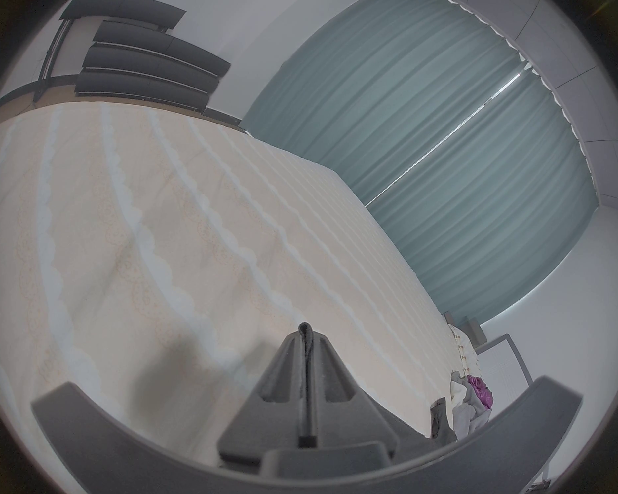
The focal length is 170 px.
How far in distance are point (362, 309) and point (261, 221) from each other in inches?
8.34

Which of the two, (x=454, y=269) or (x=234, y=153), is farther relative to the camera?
(x=454, y=269)

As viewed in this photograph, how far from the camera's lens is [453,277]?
1.242 meters

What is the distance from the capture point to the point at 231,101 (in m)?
1.396

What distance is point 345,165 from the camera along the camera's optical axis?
54.37 inches

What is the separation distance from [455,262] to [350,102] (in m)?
1.672

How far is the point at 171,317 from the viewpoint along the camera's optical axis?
0.089 metres

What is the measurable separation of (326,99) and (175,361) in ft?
6.193

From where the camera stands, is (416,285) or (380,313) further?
(416,285)

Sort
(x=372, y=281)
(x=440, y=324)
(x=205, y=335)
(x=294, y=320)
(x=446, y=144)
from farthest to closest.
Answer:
(x=446, y=144) > (x=440, y=324) > (x=372, y=281) > (x=294, y=320) > (x=205, y=335)

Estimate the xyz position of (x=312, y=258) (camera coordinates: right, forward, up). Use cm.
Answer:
(0.5, 25.6, -1.8)

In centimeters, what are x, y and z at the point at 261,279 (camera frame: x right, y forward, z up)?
(-4.7, 16.7, -3.2)

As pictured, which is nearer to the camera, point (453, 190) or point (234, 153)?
point (234, 153)

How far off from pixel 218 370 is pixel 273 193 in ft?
0.887

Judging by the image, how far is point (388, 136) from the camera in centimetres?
118.1

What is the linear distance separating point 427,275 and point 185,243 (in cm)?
169.0

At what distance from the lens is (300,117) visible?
142.2 centimetres

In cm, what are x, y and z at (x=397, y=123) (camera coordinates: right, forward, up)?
(72.3, 111.7, 101.1)

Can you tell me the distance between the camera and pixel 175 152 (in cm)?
17.5

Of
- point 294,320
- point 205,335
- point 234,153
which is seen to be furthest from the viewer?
point 234,153

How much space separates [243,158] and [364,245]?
40.4 centimetres

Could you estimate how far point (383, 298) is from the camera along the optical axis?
0.367 m

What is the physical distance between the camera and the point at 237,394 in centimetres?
8.7
